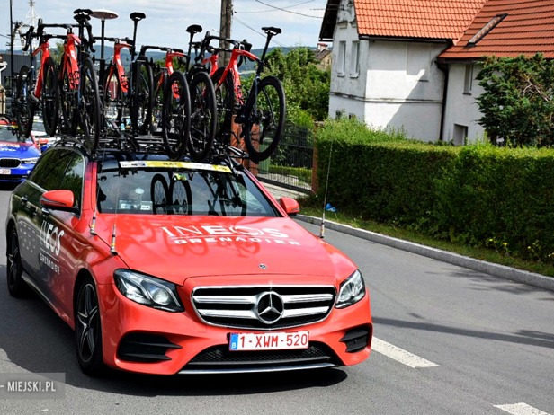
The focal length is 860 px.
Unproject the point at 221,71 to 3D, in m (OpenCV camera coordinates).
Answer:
(-0.62, -1.52, 9.64)

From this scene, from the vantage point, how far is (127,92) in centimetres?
966

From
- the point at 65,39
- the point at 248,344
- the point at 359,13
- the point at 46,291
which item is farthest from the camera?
the point at 359,13

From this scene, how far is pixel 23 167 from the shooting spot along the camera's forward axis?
20.9m

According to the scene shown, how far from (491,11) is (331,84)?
28.2 ft

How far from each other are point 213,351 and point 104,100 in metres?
4.83

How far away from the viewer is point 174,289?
17.6ft

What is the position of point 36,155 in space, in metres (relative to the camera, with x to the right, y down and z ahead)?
(-5.94, -1.28, 21.32)

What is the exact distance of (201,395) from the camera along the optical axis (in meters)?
5.57

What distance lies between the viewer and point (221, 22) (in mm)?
23171

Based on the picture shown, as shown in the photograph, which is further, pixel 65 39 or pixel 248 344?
pixel 65 39

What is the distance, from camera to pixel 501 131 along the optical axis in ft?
63.2

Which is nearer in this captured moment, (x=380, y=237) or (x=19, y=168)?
(x=380, y=237)

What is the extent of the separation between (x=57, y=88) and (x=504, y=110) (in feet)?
38.9

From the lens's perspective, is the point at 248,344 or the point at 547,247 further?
the point at 547,247

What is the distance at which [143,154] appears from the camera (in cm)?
746

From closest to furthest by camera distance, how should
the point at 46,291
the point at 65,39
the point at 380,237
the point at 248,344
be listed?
the point at 248,344 < the point at 46,291 < the point at 65,39 < the point at 380,237

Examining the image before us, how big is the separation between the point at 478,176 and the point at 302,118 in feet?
78.1

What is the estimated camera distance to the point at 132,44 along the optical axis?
33.9 ft

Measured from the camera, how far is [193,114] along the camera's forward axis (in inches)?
331

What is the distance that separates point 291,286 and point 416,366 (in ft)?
5.22

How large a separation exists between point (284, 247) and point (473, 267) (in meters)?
7.32

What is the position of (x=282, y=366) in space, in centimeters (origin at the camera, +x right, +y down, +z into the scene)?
(4, 101, 549)
